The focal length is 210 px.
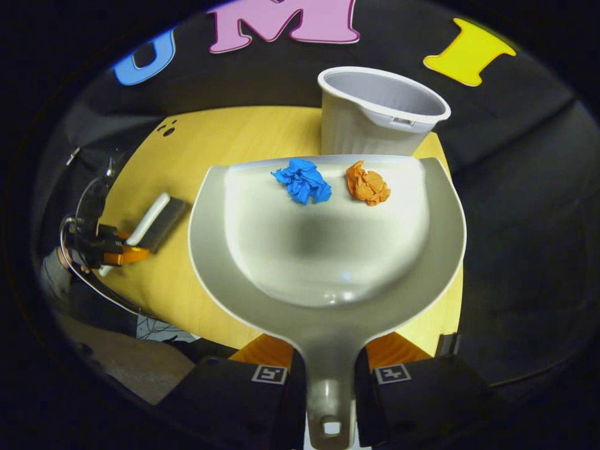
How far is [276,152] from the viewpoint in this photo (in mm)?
503

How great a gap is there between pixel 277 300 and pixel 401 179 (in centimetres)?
15.7

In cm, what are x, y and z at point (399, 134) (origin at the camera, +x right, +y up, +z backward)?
(13.3, 14.7, -22.7)

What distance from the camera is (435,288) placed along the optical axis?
0.095m

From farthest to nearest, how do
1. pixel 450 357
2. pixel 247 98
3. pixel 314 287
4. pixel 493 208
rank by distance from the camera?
pixel 247 98 > pixel 493 208 > pixel 314 287 > pixel 450 357

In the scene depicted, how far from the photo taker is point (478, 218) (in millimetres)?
423

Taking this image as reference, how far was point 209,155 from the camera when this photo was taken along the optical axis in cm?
51.4

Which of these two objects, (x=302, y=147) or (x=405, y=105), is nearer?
(x=405, y=105)

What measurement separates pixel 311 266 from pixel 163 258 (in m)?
0.428

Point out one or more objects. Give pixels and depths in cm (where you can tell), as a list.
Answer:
- crumpled orange paper ball (367, 184): 15.5 cm
- broom (152, 222)
- crumpled blue paper ball (302, 180): 16.7 cm
- desk (202, 150): 52.6 cm
- garbage bin (380, 112): 19.5 cm
- dustpan (327, 250): 15.4 cm

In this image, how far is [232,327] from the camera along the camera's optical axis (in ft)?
1.112

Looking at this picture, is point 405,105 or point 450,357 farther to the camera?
point 405,105

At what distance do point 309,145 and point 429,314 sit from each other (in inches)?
22.16

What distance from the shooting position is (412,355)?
67 mm

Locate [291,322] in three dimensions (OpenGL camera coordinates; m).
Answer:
(-0.007, -0.070, -0.114)

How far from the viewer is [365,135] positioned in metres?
0.256

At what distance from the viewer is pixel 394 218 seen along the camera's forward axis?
0.152 m

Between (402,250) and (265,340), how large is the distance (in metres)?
0.124
